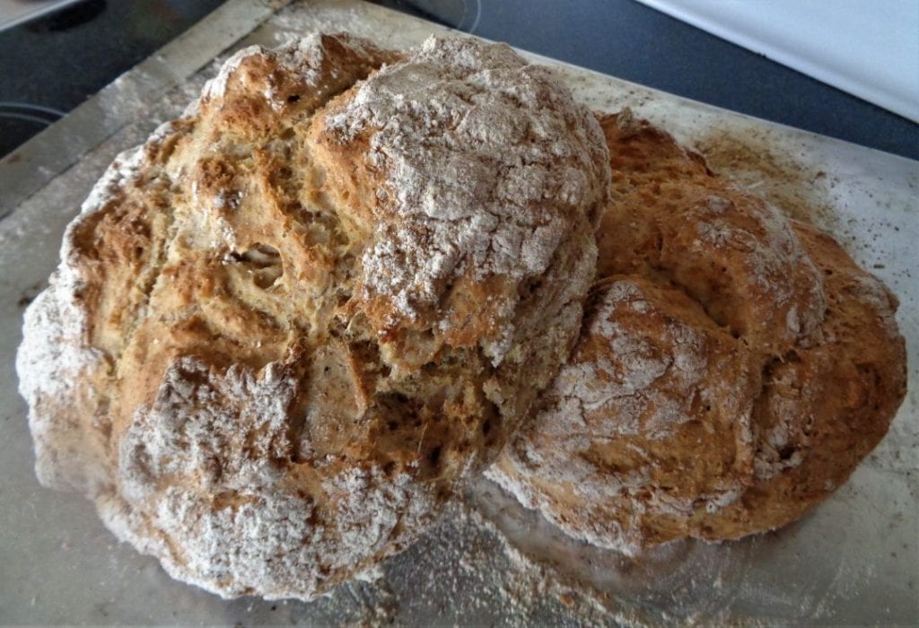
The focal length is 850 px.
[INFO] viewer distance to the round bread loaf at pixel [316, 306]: 11 in.
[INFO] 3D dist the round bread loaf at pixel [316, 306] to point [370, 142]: 2 in.
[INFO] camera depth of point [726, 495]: 13 in.
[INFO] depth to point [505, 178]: 11 in.
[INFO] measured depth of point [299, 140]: 12 in.
